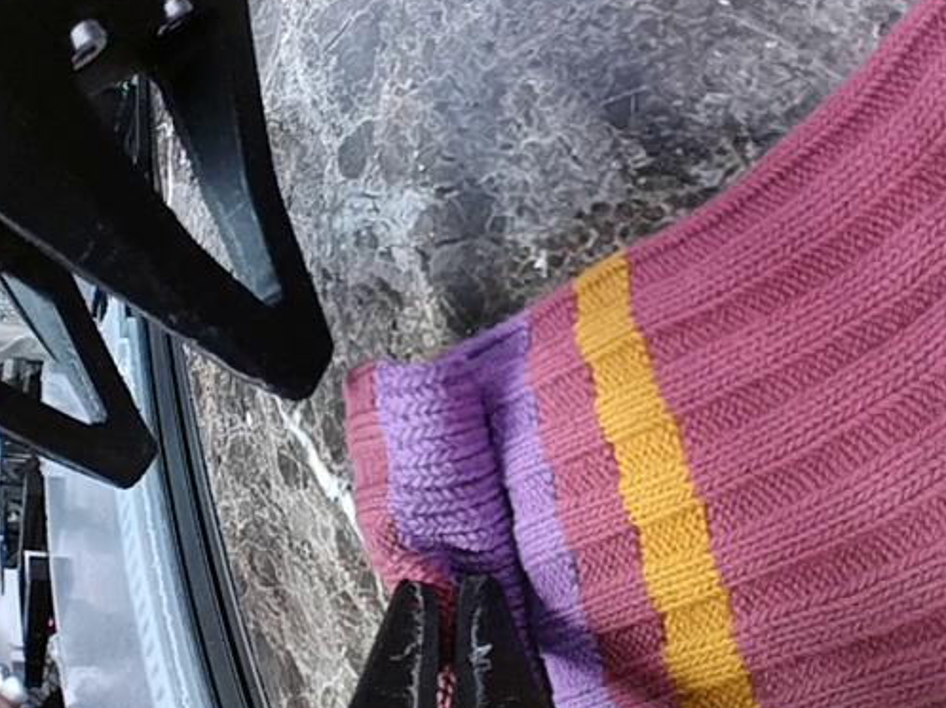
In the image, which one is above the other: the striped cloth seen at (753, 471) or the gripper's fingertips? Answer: the striped cloth seen at (753, 471)
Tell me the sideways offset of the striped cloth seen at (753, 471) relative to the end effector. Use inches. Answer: 1.4 to the right
